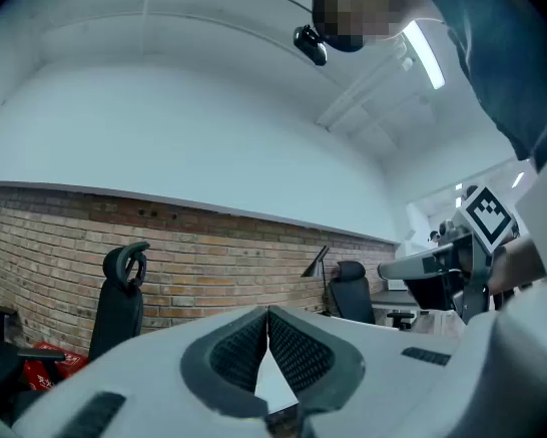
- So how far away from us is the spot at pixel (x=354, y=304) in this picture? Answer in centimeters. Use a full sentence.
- The camera is separated from the spot at pixel (x=354, y=304) by 105.3 cm.
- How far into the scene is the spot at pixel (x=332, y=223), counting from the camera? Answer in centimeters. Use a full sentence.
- In camera coordinates, the spot at pixel (x=332, y=223) has a depth of 122.4 cm.
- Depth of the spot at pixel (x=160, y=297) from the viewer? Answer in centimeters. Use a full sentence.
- The spot at pixel (x=160, y=297) has a depth from the camera of 61.4 cm.
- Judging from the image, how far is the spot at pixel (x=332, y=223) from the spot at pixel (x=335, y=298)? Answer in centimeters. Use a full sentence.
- Measured point to point, the spot at pixel (x=332, y=223) and the spot at pixel (x=335, y=298) are 60.7 cm apart.
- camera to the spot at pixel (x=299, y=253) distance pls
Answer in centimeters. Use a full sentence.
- The camera is separated from the spot at pixel (x=299, y=253) by 114.0 cm.
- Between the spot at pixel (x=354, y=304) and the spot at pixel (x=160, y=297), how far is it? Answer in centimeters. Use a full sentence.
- The spot at pixel (x=160, y=297) and the spot at pixel (x=354, y=304) sit about 137.9 cm from each other.
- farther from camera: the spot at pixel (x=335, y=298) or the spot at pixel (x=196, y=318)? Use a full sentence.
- Of the spot at pixel (x=335, y=298) and the spot at pixel (x=196, y=318), the one farther from the camera is the spot at pixel (x=335, y=298).
